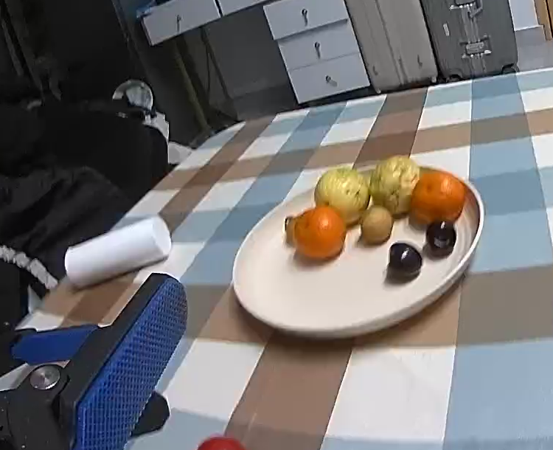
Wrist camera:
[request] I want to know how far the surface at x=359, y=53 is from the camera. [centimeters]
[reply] Estimated at 186.8 cm.
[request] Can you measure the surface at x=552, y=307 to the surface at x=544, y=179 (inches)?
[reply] That's roughly 6.1 in.
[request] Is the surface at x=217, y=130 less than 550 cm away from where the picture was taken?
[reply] Yes.
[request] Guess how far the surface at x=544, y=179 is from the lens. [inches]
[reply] About 13.8 in.
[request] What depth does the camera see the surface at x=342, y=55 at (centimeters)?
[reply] Roughly 190.0 cm.
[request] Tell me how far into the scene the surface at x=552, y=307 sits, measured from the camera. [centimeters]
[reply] Depth: 24.5 cm.
